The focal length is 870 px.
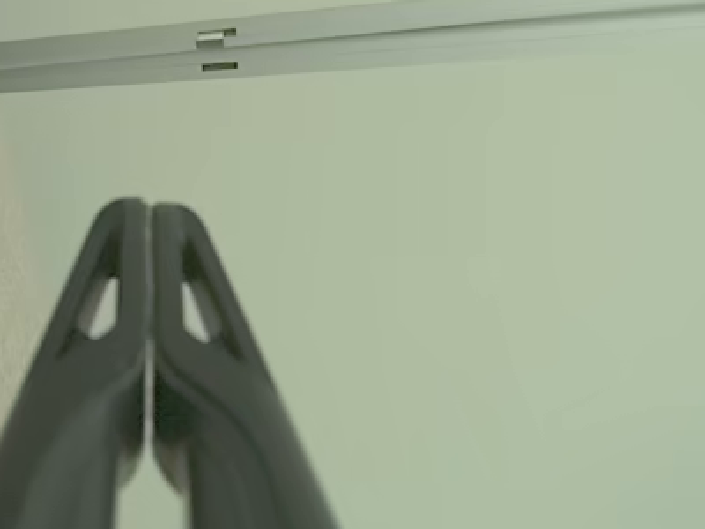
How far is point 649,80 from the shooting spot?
824 millimetres

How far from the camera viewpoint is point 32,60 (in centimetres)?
73.1

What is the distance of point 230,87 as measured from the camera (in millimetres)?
775

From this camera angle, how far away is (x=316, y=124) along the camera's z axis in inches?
31.99

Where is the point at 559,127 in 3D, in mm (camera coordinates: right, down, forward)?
(181, -126, 845)

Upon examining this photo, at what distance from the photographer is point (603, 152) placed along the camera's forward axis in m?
0.864

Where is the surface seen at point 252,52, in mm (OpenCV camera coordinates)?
(-84, -188, 753)

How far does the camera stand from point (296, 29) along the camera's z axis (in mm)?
751

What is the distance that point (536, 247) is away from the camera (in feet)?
3.045

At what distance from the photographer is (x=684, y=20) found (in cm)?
78.9

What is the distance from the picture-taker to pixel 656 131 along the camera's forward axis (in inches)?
33.82
